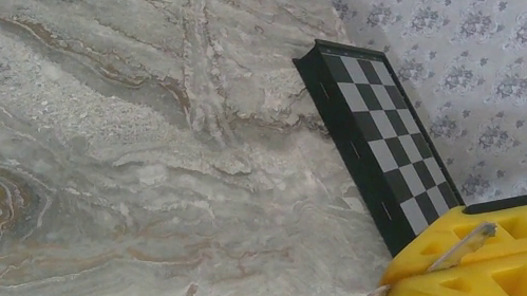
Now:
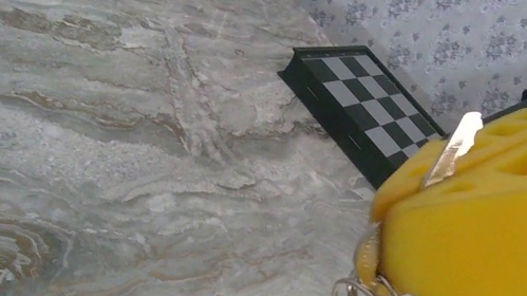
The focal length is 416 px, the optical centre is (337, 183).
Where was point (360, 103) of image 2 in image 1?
[369, 111]
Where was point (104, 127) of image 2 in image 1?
[107, 79]
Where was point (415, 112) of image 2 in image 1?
[417, 131]
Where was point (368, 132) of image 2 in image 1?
[370, 143]
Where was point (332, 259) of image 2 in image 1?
[311, 266]
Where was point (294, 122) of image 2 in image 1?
[299, 115]
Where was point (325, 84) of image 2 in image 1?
[339, 83]
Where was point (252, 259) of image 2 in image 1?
[234, 252]
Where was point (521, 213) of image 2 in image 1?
moved
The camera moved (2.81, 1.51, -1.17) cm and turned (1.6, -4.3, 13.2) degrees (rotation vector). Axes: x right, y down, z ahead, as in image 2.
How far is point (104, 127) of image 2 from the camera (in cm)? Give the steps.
In image 1: (107, 79)
Lens distortion: small
Without the rotation = (107, 79) rotated by (-1.6, 4.3, -13.2) degrees = (132, 144)
Shift in x = 132 - 104 = 28 px
Pixels from centre = 132 - 337 = -205 px
Depth = (focal length * move right - pixels from centre * move ahead) / shift = (416 * 2.81 - (-205) * (-1.17)) / 28 = (1168.96 - 239.85) / 28 = 929.11 / 28 = 33.2 cm
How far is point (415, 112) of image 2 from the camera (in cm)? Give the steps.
In image 1: (417, 131)
Lens distortion: small
Without the rotation = (417, 131) rotated by (-1.6, 4.3, -13.2) degrees = (436, 121)
Shift in x = 436 - 415 = 21 px
Pixels from centre = 436 - 337 = 99 px
Depth = (focal length * move right - pixels from centre * move ahead) / shift = (416 * 2.81 - 99 * (-1.17)) / 21 = (1168.96 - (-115.83)) / 21 = 1284.79 / 21 = 61.2 cm
